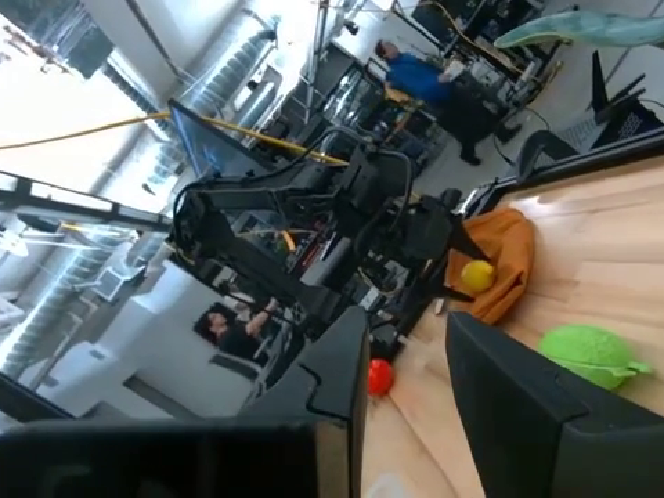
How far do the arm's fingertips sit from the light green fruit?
27.1 centimetres.
